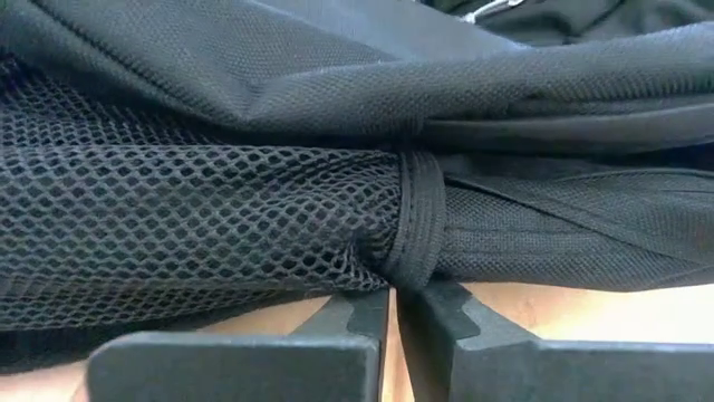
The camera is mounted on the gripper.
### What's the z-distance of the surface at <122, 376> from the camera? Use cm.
3.5 cm, roughly.

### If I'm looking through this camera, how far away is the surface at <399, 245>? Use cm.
I'd say 7.7 cm.

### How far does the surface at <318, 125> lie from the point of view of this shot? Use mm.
Estimated at 81 mm.

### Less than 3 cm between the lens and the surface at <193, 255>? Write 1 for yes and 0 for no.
0

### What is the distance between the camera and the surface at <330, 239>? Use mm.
Around 75 mm.

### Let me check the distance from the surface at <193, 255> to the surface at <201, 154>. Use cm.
It's about 2.1 cm.

